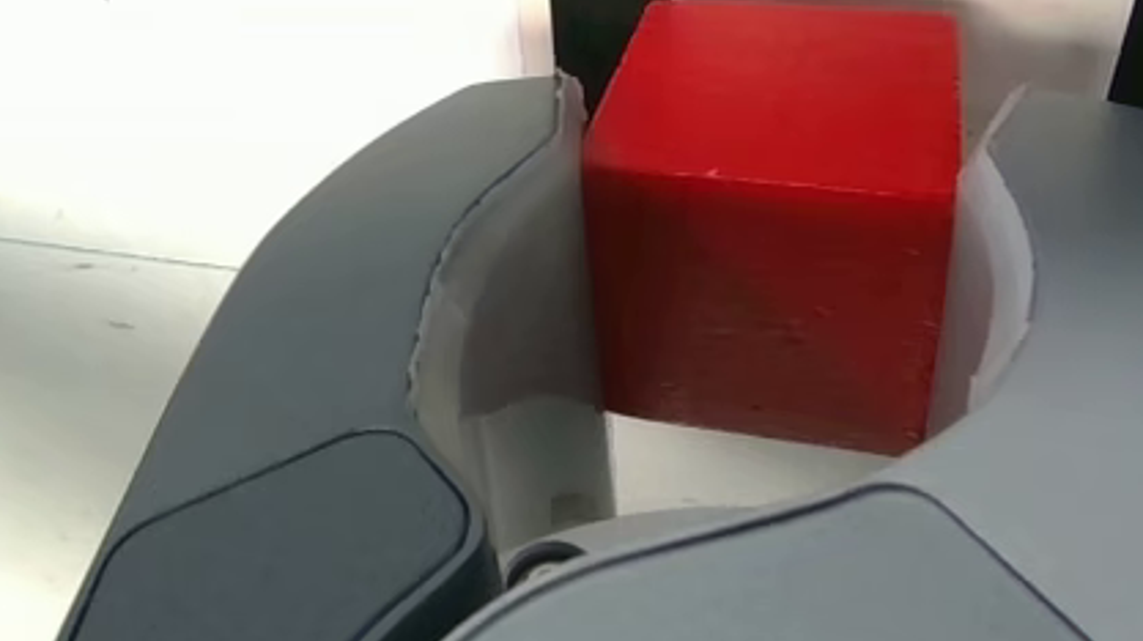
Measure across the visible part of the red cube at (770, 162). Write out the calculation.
Physical size ~ 5.4 cm
Opposite edges: (744, 430), (786, 5)
Size in the image = sqrt((786 - 744)**2 + (430 - 5)**2) = 427 px
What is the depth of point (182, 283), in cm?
21.5
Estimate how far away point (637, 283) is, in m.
0.119
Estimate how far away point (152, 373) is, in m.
0.236
